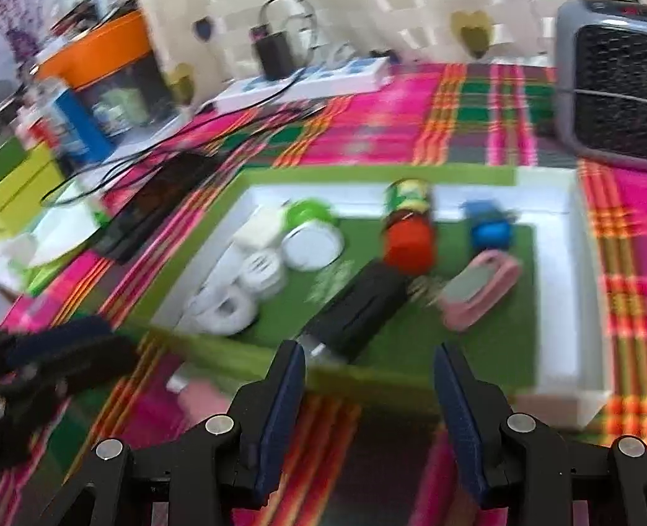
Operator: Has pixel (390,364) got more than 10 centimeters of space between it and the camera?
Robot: Yes
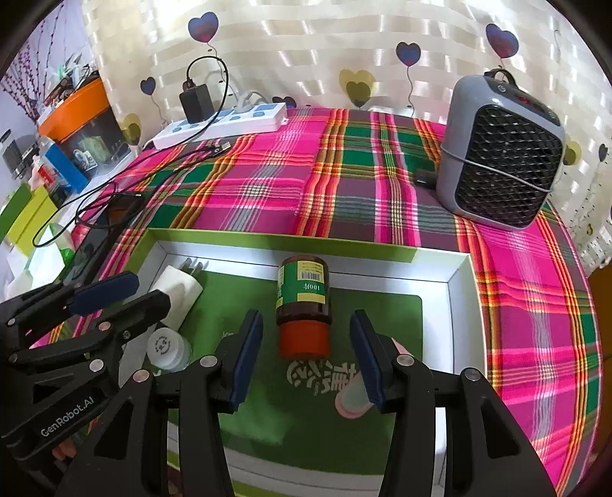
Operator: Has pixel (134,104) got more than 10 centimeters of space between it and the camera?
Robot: Yes
